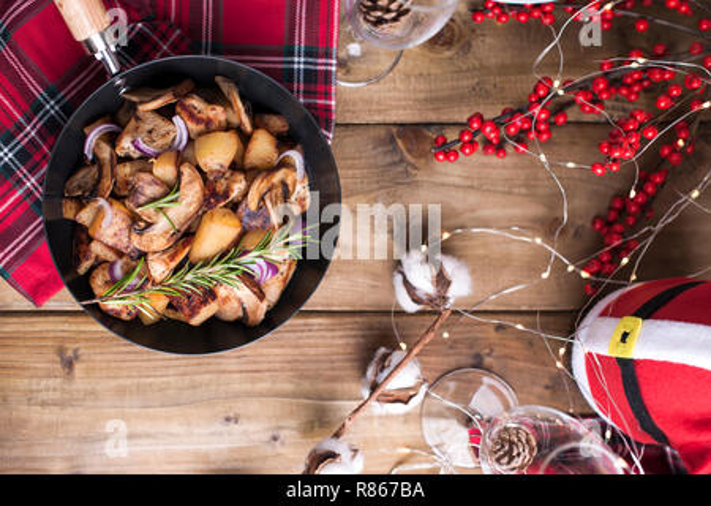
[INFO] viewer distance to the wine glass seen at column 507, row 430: 28.1 inches
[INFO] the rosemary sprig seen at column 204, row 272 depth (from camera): 25.8 inches
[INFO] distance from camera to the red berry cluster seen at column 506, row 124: 29.4 inches
